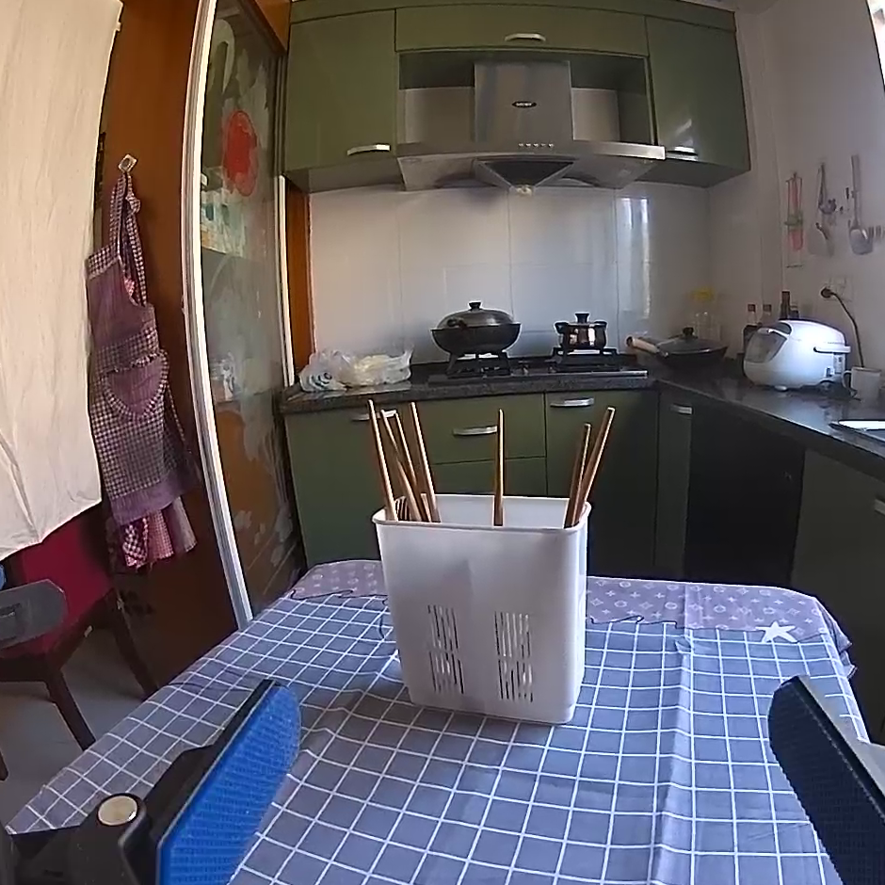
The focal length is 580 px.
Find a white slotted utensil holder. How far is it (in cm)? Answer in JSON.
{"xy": [488, 605], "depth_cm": 38.9}
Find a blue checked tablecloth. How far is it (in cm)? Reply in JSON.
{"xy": [533, 850], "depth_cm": 30.6}
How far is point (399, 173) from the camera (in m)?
1.900
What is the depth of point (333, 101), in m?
1.567
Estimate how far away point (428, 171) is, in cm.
182.4
